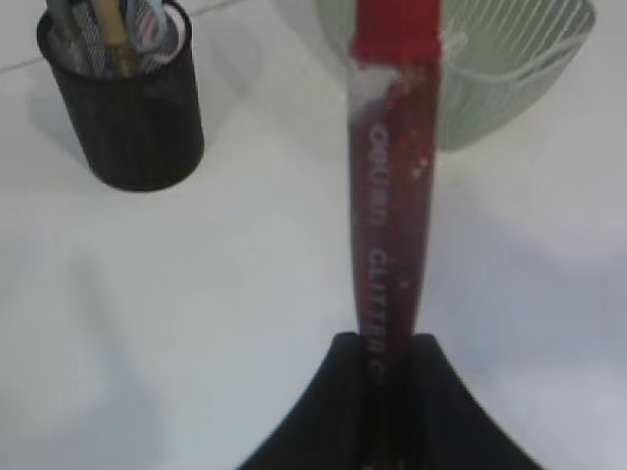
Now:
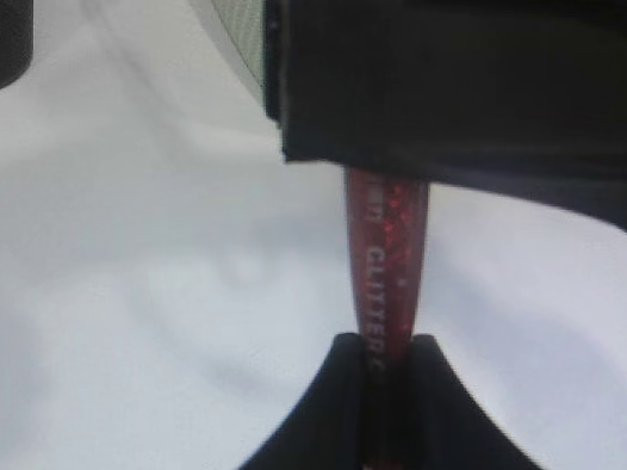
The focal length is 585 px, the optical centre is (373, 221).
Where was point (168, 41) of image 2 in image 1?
[306, 100]
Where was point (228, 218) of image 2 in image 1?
hidden
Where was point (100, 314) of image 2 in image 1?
[308, 353]
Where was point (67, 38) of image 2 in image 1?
[226, 122]
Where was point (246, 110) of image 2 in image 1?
hidden
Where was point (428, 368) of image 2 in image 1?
on the gripper
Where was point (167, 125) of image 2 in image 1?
[323, 174]
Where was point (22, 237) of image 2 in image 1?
[231, 299]
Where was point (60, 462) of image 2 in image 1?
out of view
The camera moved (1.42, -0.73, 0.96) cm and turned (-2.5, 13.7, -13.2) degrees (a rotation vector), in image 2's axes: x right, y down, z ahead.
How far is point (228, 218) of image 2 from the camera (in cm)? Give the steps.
Match in image 1: hidden, so can't triangulate
Estimated depth ≈ 39.6 cm
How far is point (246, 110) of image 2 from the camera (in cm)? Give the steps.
Match in image 1: hidden, so can't triangulate
Estimated depth ≈ 44.3 cm
